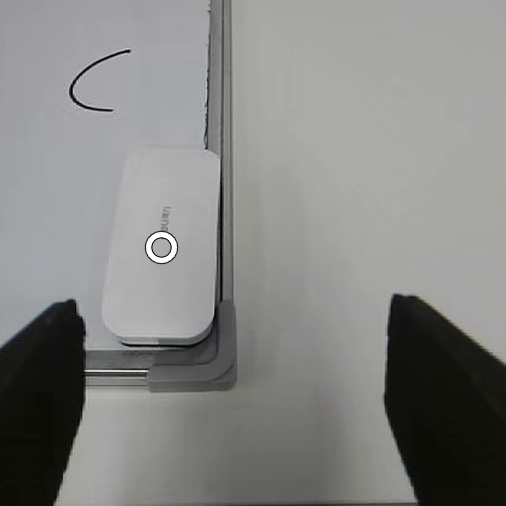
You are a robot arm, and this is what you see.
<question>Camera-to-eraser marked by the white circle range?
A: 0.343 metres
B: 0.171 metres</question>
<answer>A</answer>
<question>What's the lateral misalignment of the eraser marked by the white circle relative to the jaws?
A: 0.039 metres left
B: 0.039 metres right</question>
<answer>A</answer>
